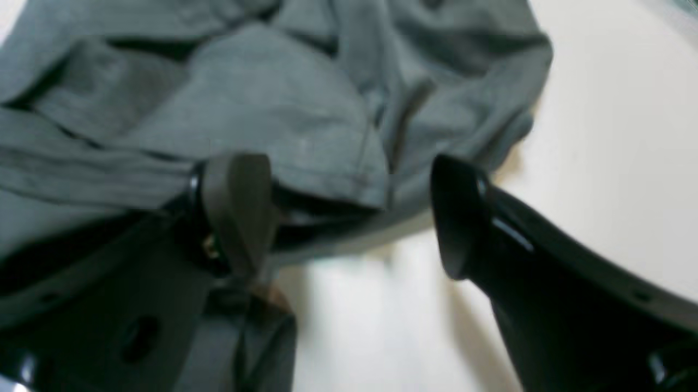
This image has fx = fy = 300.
Q1. Answer this for the image: pixel <558, 217> closer to the camera than pixel <280, 324>? (Y/N)
A1. N.

Q2. How much farther away does pixel <588, 83> sit than pixel <357, 308>? Roughly is fine.
A2. 68 mm.

Q3. Estimate how far from the lens pixel <357, 234> is. Roughly is fine.
A3. 178 mm.

Q4. Along the viewing direction, how far away is pixel <335, 317>? Roughly is fine.
A4. 164 mm.

Q5. How far is pixel <335, 317> located from pixel <588, 83>? Roughly is fine.
A5. 262 mm.

